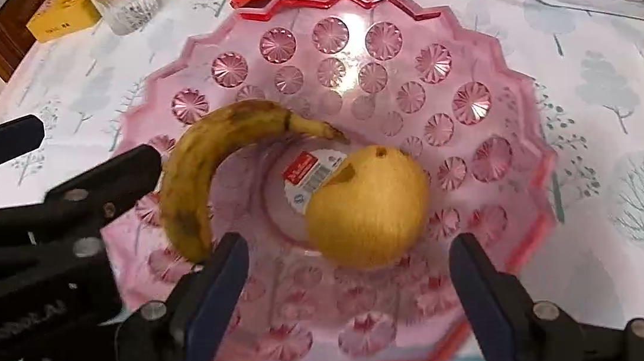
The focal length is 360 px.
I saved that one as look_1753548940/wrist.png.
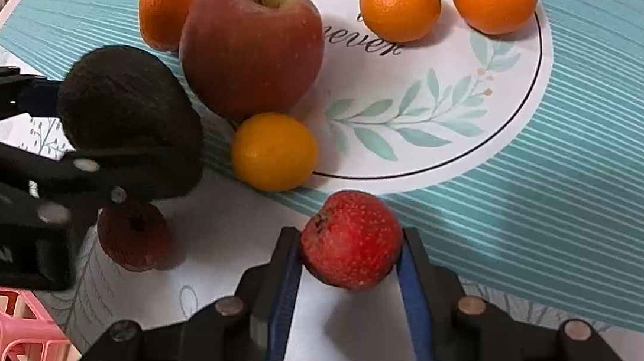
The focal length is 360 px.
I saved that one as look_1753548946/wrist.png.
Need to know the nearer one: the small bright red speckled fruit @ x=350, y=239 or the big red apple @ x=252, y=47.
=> the small bright red speckled fruit
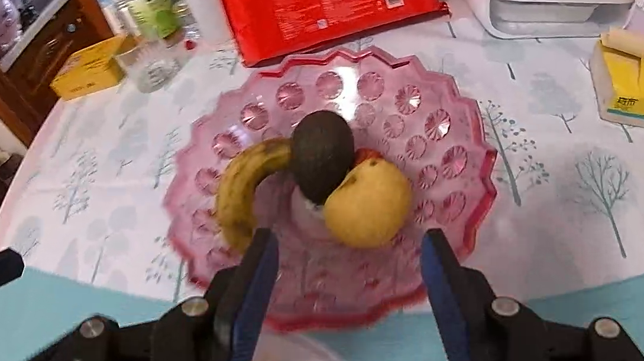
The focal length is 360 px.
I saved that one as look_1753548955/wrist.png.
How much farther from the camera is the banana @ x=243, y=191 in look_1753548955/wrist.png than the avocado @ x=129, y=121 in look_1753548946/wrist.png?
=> 18.1 cm
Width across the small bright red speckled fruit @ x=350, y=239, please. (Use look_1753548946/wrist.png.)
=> about 2.9 cm
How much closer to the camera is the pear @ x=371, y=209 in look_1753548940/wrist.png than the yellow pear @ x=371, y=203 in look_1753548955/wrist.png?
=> 8.3 cm
